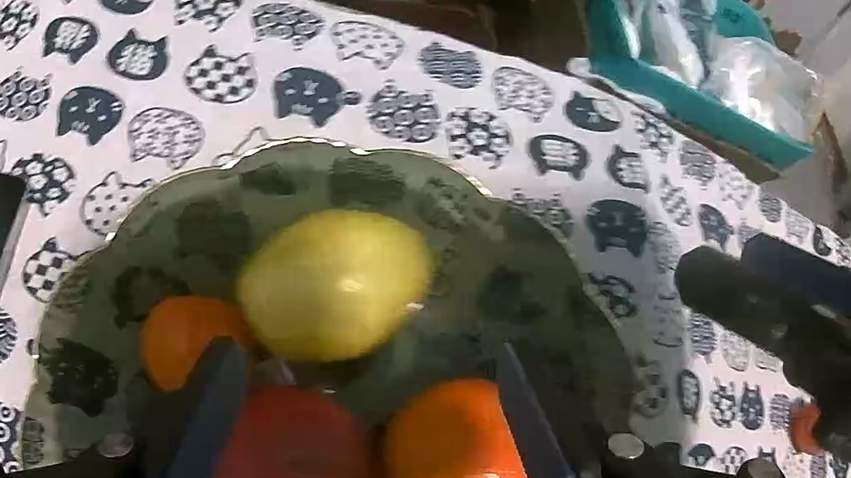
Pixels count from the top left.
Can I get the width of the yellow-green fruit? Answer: Somewhere near 74 mm.
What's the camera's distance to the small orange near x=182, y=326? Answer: I'd say 173 mm.
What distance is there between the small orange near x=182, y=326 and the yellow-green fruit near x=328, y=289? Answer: Approximately 56 mm.
